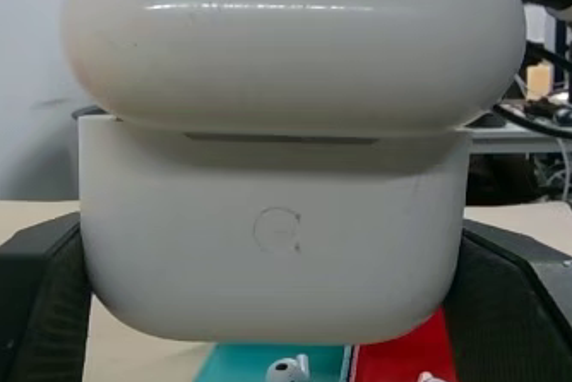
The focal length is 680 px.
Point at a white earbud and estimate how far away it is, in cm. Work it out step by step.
Location: (290, 376)
Edge pixels: (266, 373), (309, 373)
Apparent span = 309 - 266 = 43 px
Real span ≈ 2.0 cm
Depth = focal length * real span / apparent span = 680 * 2.0 / 43 = 31.6 cm
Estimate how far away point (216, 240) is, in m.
0.085
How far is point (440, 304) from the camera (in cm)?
9.0
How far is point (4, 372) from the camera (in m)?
0.064
